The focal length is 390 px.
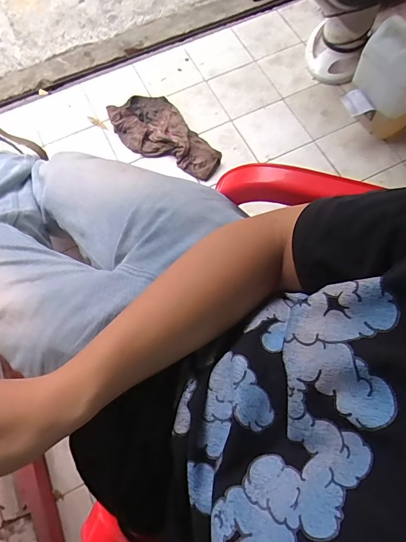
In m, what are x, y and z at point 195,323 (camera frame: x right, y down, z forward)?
(-0.007, 0.048, 0.351)

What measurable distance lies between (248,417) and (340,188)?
33.1 centimetres

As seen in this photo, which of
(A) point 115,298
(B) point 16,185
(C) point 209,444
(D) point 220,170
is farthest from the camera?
(D) point 220,170

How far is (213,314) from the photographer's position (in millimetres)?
360

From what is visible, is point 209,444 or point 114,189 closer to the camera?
point 209,444

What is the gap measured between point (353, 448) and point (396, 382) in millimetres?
56

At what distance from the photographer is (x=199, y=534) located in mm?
322

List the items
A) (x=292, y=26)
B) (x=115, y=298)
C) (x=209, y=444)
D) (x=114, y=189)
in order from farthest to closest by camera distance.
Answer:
1. (x=292, y=26)
2. (x=114, y=189)
3. (x=115, y=298)
4. (x=209, y=444)

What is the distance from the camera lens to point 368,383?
253 mm

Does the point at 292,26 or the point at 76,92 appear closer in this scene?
the point at 76,92

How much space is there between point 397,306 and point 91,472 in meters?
0.299

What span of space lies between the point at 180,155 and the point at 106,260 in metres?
0.788

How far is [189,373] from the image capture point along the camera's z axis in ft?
1.199

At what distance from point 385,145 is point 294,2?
0.760 meters

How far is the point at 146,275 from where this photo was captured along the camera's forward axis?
0.472m

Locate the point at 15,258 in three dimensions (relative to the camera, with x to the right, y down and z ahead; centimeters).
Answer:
(-28.1, -1.9, 58.5)

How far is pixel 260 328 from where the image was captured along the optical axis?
0.363 metres

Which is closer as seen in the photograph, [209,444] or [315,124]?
[209,444]

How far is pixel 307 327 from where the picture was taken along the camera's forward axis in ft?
0.970

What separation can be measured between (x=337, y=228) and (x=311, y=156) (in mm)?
1025

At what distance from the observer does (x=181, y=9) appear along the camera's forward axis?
161.9 cm

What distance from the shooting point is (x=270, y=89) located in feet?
4.412

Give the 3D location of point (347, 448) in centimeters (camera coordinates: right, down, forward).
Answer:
(9.9, 12.1, 26.2)
